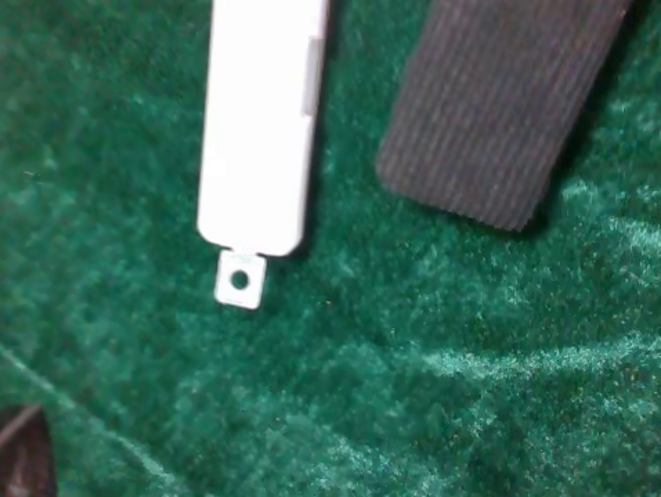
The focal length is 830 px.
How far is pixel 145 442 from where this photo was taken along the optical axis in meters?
0.340

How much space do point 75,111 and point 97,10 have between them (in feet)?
0.123

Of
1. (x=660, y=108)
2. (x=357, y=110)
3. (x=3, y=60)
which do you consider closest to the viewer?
(x=660, y=108)

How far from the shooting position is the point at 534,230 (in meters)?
0.284

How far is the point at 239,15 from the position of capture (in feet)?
0.883

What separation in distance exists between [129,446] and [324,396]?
0.086 meters

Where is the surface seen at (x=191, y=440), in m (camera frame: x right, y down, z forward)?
(-0.055, 0.076, 0.335)

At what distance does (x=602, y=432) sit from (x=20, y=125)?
240 millimetres

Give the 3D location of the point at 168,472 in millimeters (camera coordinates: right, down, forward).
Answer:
(-66, 91, 341)

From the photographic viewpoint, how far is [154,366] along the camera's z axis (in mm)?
330

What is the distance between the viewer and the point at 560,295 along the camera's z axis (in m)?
0.287

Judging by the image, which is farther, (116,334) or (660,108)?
(116,334)

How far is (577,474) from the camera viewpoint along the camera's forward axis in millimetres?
303

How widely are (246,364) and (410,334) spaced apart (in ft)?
0.213

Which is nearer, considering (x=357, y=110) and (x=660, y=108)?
(x=660, y=108)

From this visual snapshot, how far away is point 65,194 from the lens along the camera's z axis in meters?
0.318

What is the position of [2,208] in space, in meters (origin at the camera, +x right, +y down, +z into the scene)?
(-0.126, -0.015, 0.326)

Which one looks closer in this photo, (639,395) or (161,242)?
(639,395)

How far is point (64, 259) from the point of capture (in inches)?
12.83

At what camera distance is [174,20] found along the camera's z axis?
291mm

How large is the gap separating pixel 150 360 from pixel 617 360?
0.575ft

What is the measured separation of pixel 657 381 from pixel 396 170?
0.119 metres

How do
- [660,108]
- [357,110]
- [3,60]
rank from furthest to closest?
[3,60] → [357,110] → [660,108]
